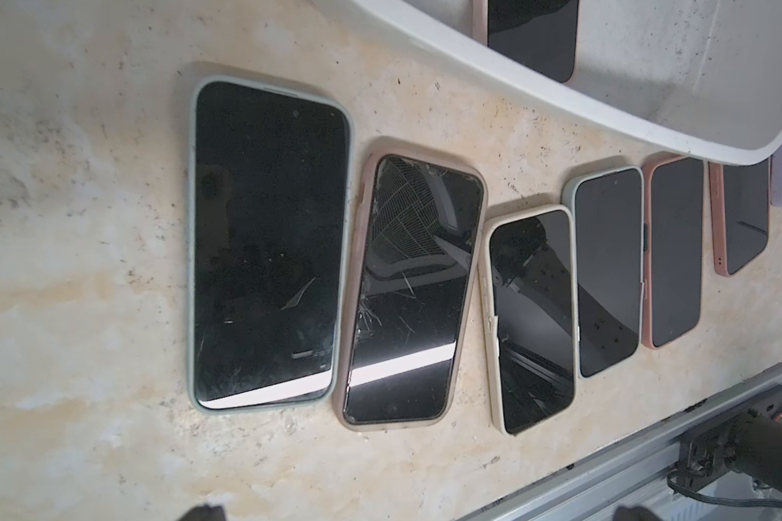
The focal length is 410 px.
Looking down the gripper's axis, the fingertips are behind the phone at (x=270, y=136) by 6 inches.
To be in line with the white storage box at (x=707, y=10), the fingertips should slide 9 inches to the right.
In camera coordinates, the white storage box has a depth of 12 inches.
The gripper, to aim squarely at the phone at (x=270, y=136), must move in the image up.
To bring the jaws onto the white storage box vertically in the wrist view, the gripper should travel 5 inches up.
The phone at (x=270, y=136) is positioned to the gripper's left.
